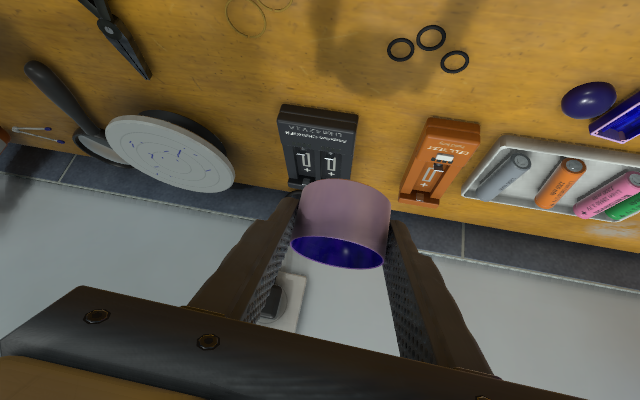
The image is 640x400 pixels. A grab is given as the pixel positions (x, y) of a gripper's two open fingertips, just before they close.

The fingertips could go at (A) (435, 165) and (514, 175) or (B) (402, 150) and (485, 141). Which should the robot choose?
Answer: B

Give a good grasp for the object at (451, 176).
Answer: [[399, 158], [468, 169]]

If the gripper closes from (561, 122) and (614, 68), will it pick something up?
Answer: Yes

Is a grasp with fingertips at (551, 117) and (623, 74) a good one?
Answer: Yes

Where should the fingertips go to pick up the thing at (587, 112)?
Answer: [[552, 132], [637, 55]]

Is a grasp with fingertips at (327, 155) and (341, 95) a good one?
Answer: Yes

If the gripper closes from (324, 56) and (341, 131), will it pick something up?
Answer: No

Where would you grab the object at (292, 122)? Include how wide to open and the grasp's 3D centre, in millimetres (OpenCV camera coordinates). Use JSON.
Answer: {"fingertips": [[312, 151], [334, 98]], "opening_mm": 84, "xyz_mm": [2, -68, 309]}

